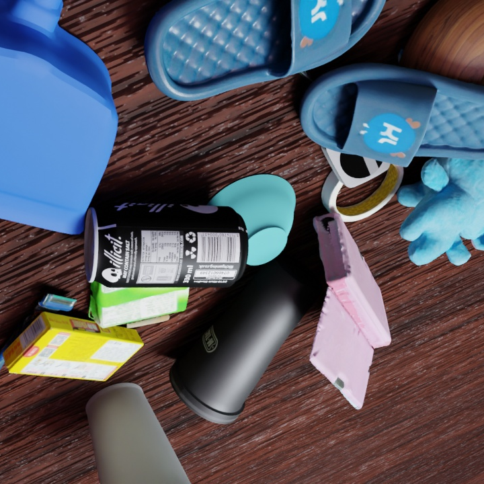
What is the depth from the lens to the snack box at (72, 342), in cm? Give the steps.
Edges: (13, 341), (136, 352)
Actual size parallel to the image plane ≈ 13.9 cm
Apparent size = √((136 − 13)² + (352 − 341)²) = 123 px
Focal length ≈ 620 px
Depth = focal length × actual size ÷ apparent size = 620 × 13.9 ÷ 123 = 70.1 cm
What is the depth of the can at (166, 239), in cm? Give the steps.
Edges: (84, 244), (247, 244)
Actual size parallel to the image plane ≈ 15.7 cm
Apparent size = 247 − 84 = 163 px
Depth = focal length × actual size ÷ apparent size = 620 × 15.7 ÷ 163 = 59.7 cm
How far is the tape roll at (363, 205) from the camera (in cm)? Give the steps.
Edges: (321, 195), (399, 186)
Actual size parallel to the image plane ≈ 8.9 cm
Apparent size = √((399 − 321)² + (195 − 186)²) = 79 px
Depth = focal length × actual size ÷ apparent size = 620 × 8.9 ÷ 79 = 69.8 cm
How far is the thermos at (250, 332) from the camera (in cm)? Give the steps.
Edges: (303, 272), (189, 408)
Actual size parallel to the image plane ≈ 21.9 cm
Apparent size = √((303 − 189)² + (408 − 272)²) = 177 px
Depth = focal length × actual size ÷ apparent size = 620 × 21.9 ÷ 177 = 76.7 cm
